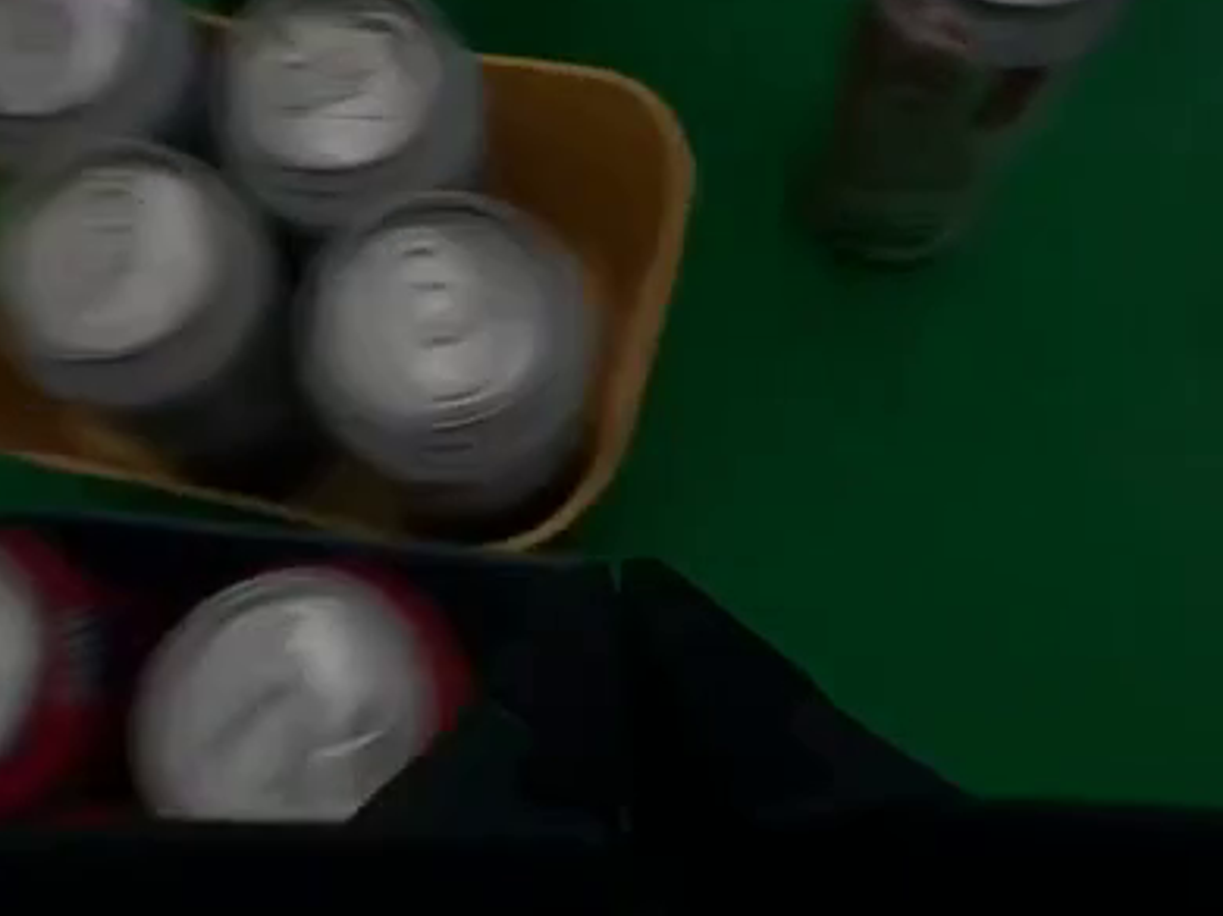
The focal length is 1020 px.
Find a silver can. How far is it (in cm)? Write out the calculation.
Pixel: (443, 293)
Opposite edges: (448, 196), (448, 519)
Span in the image = 519 − 196 = 323 px
True span ≈ 7.5 cm
Distance from the camera = focal length × true span ÷ span in the image = 1020 × 7.5 ÷ 323 = 23.7 cm
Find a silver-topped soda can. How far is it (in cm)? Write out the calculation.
Pixel: (352, 83)
Opposite edges: (220, 138), (469, 51)
Span in the image = √((469 − 220)² + (138 − 51)²) = 264 px
True span ≈ 6.4 cm
Distance from the camera = focal length × true span ÷ span in the image = 1020 × 6.4 ÷ 264 = 24.7 cm
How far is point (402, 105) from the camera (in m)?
0.24
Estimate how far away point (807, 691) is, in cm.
7.3
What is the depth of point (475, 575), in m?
0.24
